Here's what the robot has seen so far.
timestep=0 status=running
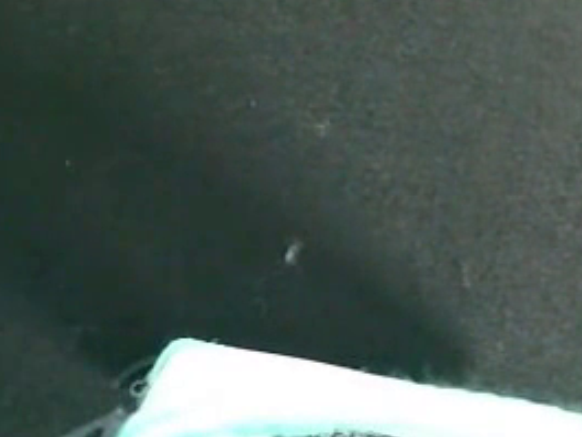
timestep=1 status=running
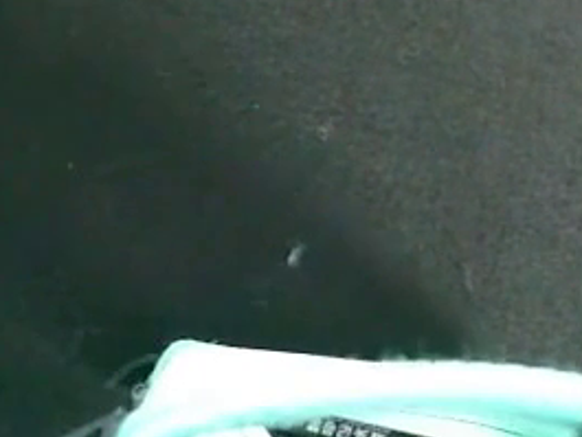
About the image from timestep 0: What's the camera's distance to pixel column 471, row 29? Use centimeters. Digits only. 28.3
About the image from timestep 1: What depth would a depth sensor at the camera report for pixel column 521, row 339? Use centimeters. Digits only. 28.2
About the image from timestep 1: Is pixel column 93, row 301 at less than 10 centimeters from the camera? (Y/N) N
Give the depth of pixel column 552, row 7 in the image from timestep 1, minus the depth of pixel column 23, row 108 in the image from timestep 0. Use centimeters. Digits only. 4.0
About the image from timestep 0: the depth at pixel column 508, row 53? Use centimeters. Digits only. 28.5
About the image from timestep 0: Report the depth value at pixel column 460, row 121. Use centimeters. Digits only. 28.0
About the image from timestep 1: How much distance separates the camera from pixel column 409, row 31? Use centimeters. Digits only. 27.8
